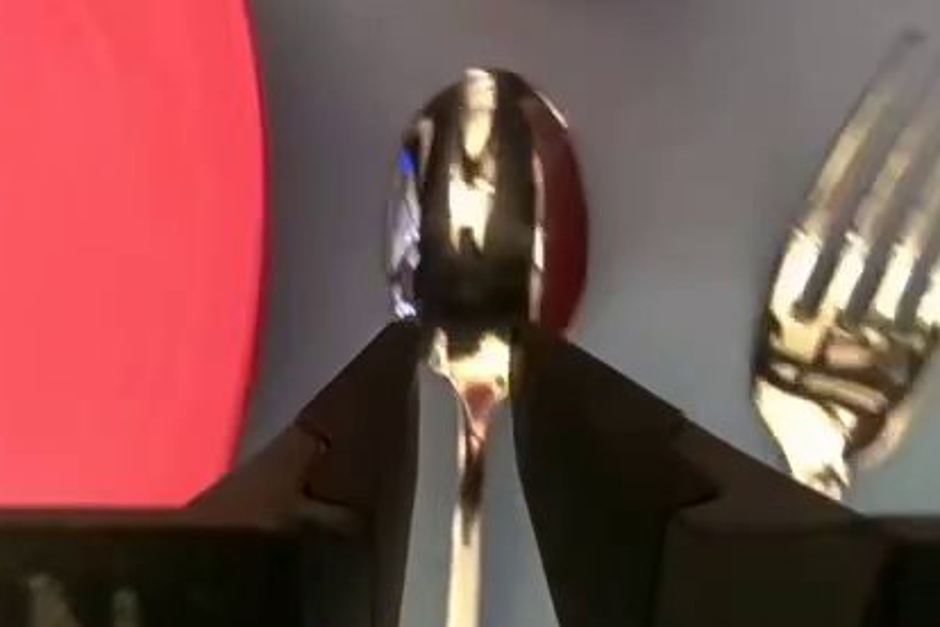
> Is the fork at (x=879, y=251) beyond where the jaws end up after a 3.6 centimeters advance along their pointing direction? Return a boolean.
false
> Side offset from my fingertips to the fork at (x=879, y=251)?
Close to 6.9 centimeters to the right.
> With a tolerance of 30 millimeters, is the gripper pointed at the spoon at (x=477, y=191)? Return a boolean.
true
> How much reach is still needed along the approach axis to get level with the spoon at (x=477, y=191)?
Still 1.7 centimeters.
